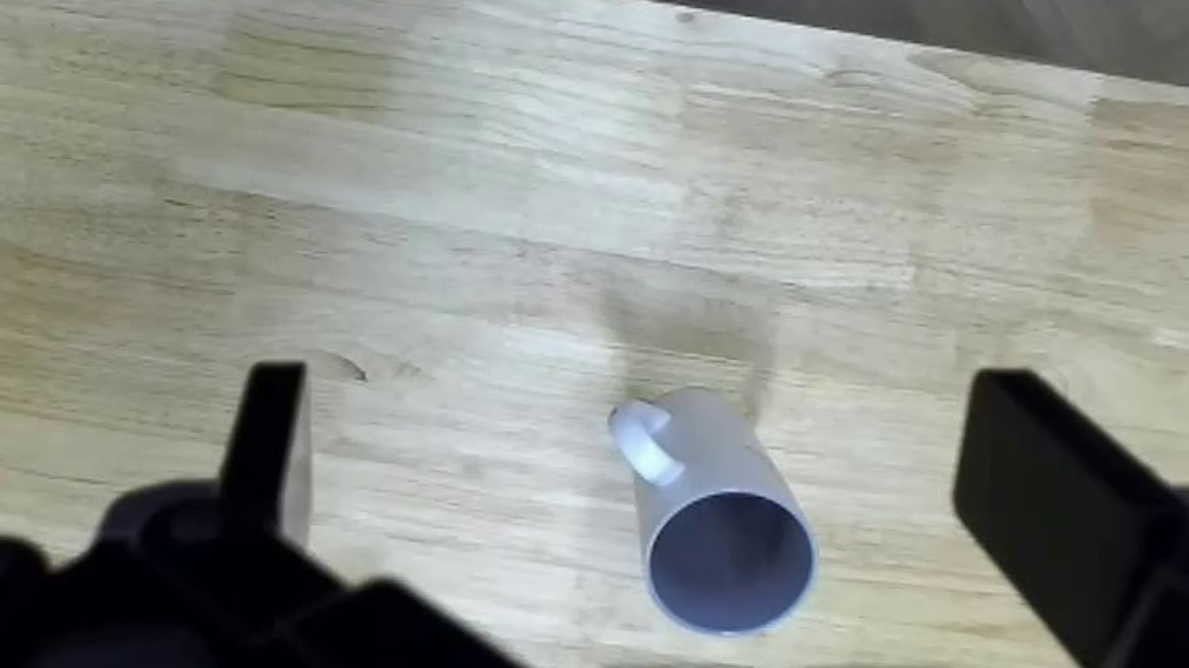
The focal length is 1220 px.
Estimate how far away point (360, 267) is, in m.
0.688
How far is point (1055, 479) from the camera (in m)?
0.136
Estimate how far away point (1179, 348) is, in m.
0.676
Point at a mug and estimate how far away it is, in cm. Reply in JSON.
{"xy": [695, 458], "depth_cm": 61.4}
